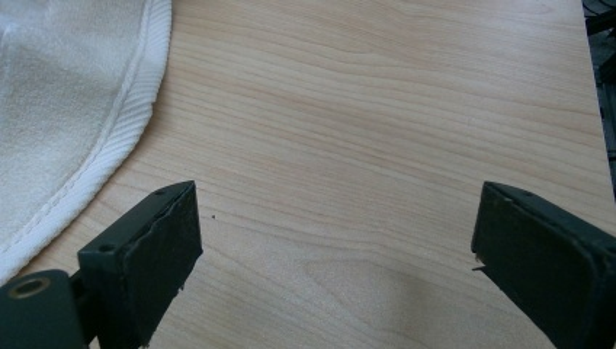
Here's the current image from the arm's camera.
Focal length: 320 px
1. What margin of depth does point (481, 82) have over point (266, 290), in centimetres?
by 6 cm
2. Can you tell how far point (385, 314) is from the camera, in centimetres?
That's 11 cm.
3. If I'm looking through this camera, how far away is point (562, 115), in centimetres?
Point (562, 115) sits about 16 cm away.
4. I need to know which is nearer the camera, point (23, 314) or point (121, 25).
The nearer one is point (23, 314).
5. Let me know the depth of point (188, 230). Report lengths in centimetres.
8 cm.
